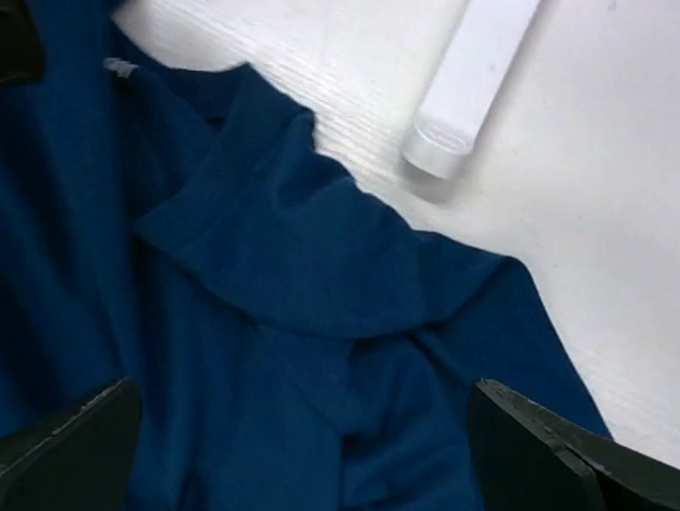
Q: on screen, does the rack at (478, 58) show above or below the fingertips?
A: above
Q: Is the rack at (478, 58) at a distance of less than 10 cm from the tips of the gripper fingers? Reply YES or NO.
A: NO
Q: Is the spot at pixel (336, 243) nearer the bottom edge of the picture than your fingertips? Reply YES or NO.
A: NO
